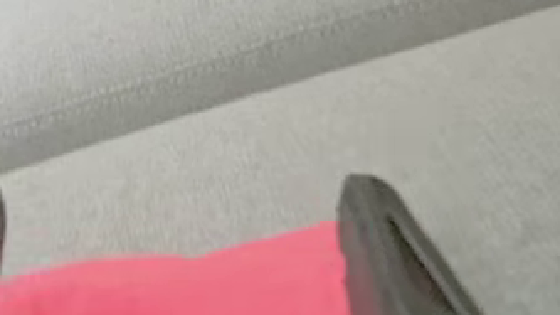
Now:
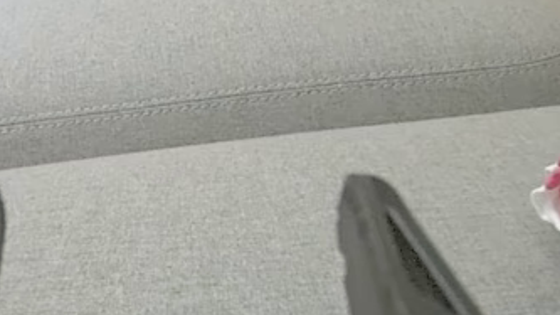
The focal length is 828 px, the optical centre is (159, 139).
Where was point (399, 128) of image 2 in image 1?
[429, 49]
